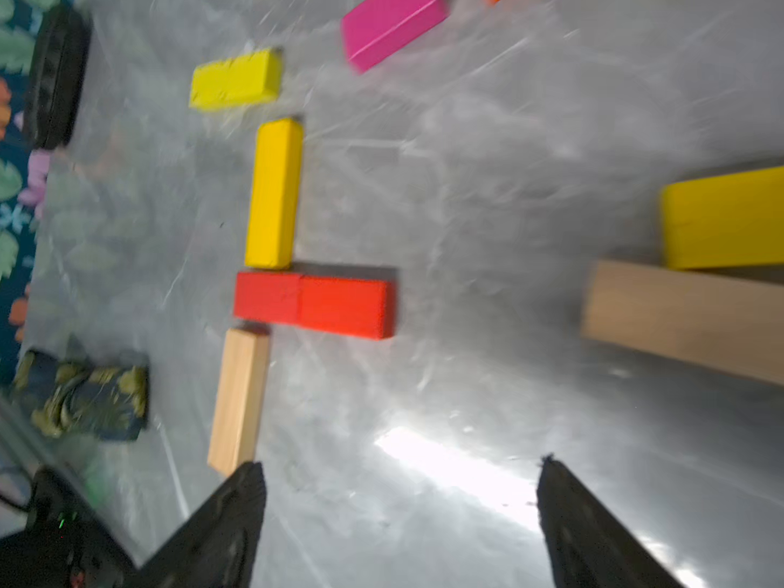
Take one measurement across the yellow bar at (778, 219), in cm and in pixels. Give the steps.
Real span ~ 3.0 cm
Edges: (775, 168), (781, 263)
Span in pixels = sqrt((781 - 775)**2 + (263 - 168)**2) = 95 px
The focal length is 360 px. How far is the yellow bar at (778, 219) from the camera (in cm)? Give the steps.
Depth = focal length * real span / span in pixels = 360 * 3.0 / 95 = 11.4 cm
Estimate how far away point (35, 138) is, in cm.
41.1
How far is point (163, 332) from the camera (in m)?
0.313
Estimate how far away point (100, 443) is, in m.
0.352
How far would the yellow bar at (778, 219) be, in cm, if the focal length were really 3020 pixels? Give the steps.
Depth = focal length * real span / span in pixels = 3020 * 3.0 / 95 = 95.4 cm
